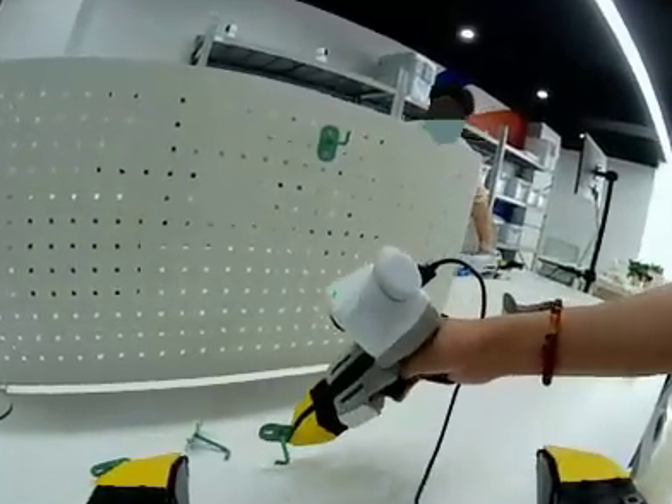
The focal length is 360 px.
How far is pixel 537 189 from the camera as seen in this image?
405.1 centimetres

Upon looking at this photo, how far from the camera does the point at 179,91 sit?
0.324 metres

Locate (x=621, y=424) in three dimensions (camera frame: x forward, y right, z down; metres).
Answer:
(0.425, 0.492, 0.284)

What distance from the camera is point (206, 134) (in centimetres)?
35.3

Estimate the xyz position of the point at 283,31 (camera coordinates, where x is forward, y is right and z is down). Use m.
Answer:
(2.613, -0.456, -1.853)

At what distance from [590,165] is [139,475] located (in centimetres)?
227.4

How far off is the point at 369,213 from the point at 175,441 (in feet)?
1.211

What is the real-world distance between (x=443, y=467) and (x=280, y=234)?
330 millimetres

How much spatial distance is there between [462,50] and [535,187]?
191.8cm

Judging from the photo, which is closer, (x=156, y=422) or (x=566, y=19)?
(x=156, y=422)

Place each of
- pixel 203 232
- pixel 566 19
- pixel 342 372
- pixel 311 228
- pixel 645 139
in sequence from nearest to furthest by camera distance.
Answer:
pixel 342 372 → pixel 203 232 → pixel 311 228 → pixel 566 19 → pixel 645 139

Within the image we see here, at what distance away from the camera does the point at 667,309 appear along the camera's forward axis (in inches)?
7.25

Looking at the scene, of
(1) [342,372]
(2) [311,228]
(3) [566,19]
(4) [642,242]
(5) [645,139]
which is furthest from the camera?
(4) [642,242]

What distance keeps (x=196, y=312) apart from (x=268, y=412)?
145 millimetres

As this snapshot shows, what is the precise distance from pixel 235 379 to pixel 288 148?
30.0cm

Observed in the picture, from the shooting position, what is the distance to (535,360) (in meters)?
0.250

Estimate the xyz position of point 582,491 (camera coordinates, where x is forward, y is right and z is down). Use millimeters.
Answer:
(61, 63, 60)

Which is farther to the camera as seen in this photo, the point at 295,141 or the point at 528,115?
the point at 528,115

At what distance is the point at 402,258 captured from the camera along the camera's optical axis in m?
0.257

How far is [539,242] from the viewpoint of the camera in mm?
4277

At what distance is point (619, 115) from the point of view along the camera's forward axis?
3532mm

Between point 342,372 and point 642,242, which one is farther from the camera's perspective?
point 642,242

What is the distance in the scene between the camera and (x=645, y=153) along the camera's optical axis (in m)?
3.767
